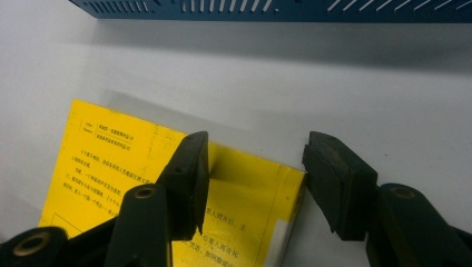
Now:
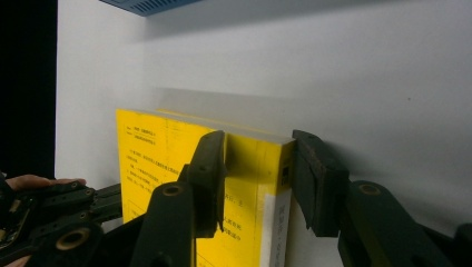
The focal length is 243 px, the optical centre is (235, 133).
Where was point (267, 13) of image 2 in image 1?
[250, 51]
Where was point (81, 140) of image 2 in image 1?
out of view
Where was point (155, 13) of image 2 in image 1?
[113, 18]
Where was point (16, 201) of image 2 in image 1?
out of view
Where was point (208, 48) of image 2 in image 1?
[177, 69]
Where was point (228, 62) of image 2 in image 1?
[199, 89]
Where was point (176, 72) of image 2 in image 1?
[130, 87]
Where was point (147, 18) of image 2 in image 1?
[99, 20]
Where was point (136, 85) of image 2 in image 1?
[68, 91]
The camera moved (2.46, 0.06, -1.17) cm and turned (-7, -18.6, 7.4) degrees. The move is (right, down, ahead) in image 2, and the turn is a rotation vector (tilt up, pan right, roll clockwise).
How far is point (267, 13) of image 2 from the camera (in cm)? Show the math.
In image 1: (250, 51)
Lens distortion: small
With the camera's turn undone = (250, 51) rotated by (7, 18.6, -7.4) degrees = (322, 2)
Parallax in x = 322 − 267 = 55 px
Pixels from centre = 322 − 235 = 87 px
Depth = (focal length × move right − pixels from centre × move ahead) ÷ parallax = (243 × 2.46 − 87 × (-1.17)) ÷ 55 = (597.78 − (-101.79)) ÷ 55 = 699.57 ÷ 55 = 12.7 cm
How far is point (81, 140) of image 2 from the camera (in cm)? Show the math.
In image 1: out of view, so can't triangulate
Estimated depth ≈ 36.6 cm
